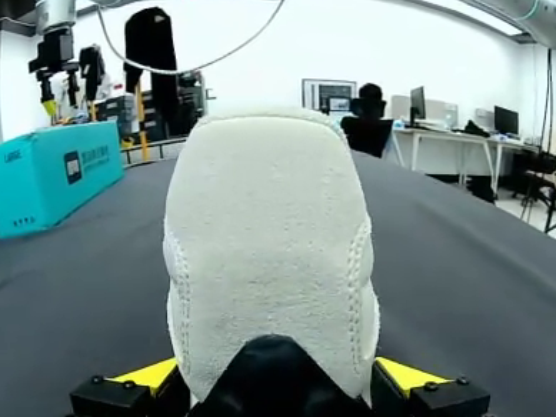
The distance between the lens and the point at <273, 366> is 66 mm.
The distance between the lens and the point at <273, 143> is 79 mm.
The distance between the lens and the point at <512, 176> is 3483 mm.
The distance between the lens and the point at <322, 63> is 3071 mm.
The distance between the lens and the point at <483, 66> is 3267 mm.
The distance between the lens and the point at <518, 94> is 3424 mm.
